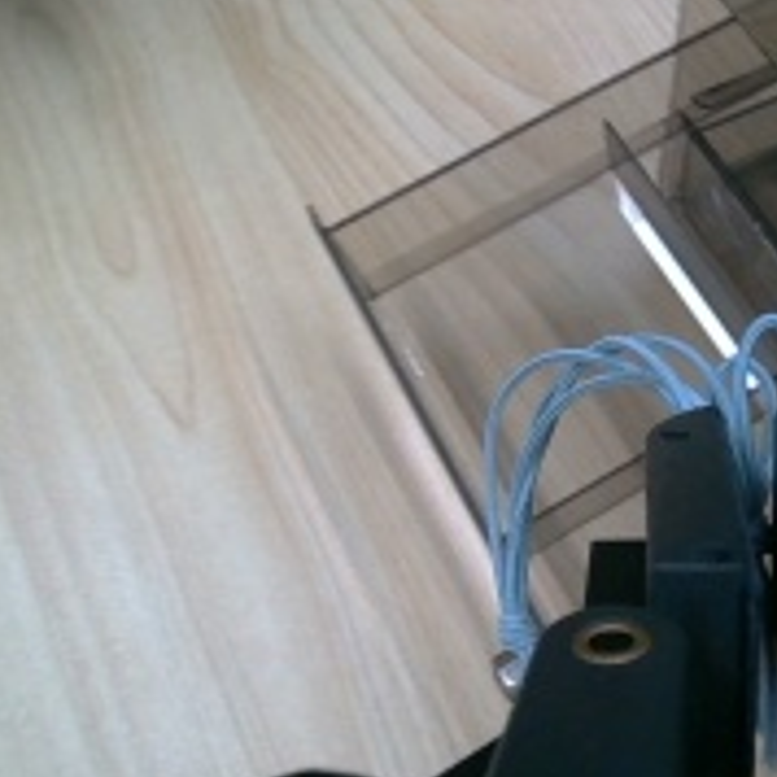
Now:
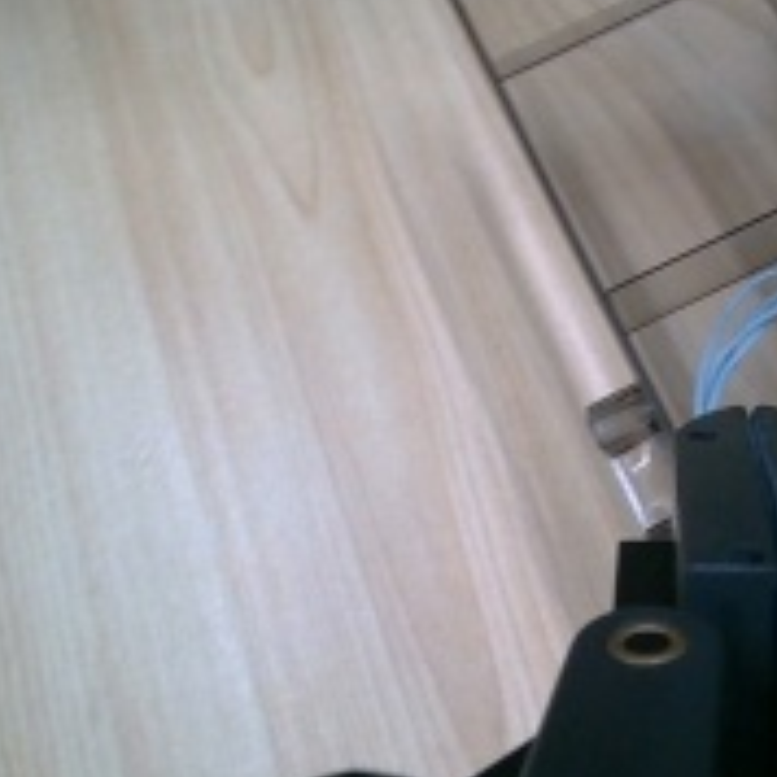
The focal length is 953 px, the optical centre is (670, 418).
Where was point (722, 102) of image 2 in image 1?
[599, 283]
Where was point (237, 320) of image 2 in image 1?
[118, 553]
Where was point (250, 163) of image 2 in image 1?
[120, 377]
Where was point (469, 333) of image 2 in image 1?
[363, 548]
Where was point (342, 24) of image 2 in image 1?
[207, 217]
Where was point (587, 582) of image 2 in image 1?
out of view
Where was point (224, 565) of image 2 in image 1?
out of view
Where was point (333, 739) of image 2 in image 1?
out of view
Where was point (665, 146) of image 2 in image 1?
[546, 332]
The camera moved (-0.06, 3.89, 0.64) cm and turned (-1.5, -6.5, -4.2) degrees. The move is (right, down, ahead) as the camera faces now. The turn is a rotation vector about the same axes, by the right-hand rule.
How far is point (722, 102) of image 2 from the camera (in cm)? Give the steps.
Same point in image 1: (599, 283)
Lens distortion: small
Corrected for the turn = (599, 283) rotated by (1.5, 6.5, 4.2) degrees = (718, 257)
Disparity in y = 257 - 102 = 155 px
Pixels from centre = 257 - 418 = -161 px
Depth = (focal length · move down - pixels from centre · move ahead) / disparity = (953 · 3.89 - (-161) · 0.64) / 155 = (3707.17 - (-103.04)) / 155 = 3810.21 / 155 = 24.6 cm
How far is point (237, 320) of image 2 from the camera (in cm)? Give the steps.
Same point in image 1: (118, 553)
Lens distortion: small
Corrected for the turn = (118, 553) rotated by (1.5, 6.5, 4.2) degrees = (248, 486)
Disparity in y = 486 - 320 = 166 px
Pixels from centre = 486 - 418 = 68 px
Depth = (focal length · move down - pixels from centre · move ahead) / disparity = (953 · 3.89 - 68 · 0.64) / 166 = (3707.17 - 43.52) / 166 = 3663.65 / 166 = 22.1 cm
